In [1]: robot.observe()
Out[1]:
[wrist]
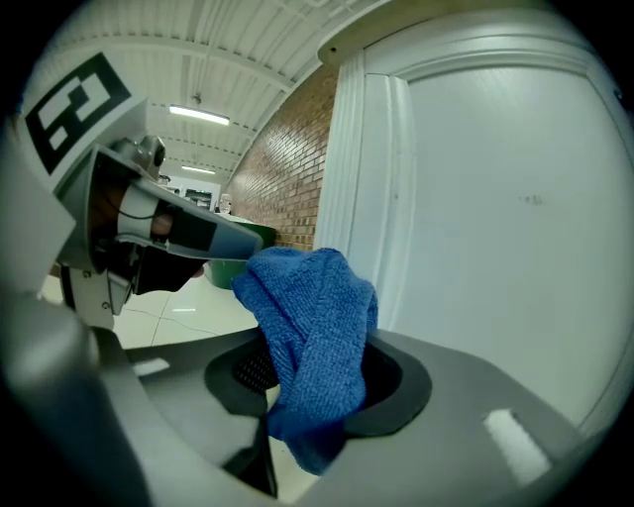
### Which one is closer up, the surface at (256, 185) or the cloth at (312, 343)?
the cloth at (312, 343)

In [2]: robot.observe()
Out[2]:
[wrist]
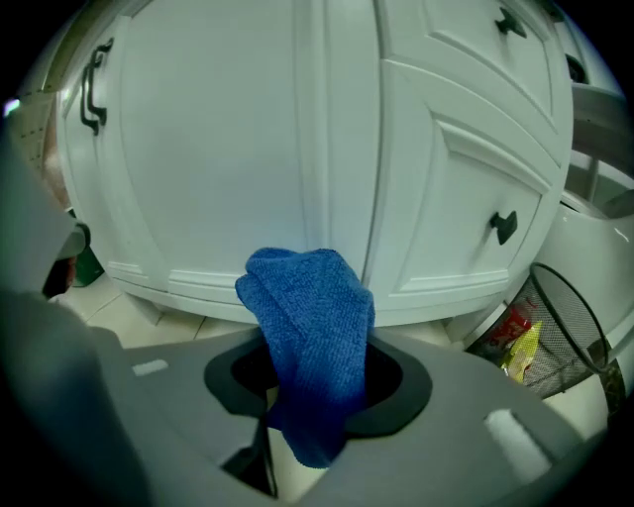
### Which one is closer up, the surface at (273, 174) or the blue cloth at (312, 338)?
the blue cloth at (312, 338)

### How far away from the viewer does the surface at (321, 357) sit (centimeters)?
about 5.9 cm

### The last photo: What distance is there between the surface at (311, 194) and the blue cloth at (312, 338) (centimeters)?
about 9.1 cm

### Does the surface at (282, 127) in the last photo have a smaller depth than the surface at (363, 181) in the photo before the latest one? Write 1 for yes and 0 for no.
1

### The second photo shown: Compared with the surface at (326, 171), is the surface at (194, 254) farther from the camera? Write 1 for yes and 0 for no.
1

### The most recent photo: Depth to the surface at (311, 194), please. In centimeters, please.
about 10.5 cm

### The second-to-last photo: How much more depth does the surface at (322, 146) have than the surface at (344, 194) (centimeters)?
about 76.8 cm

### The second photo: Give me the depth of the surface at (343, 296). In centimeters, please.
about 7.9 cm

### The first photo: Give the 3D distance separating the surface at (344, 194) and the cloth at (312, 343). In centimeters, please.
about 12.9 cm

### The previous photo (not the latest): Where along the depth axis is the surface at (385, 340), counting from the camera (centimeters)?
about 6.7 cm

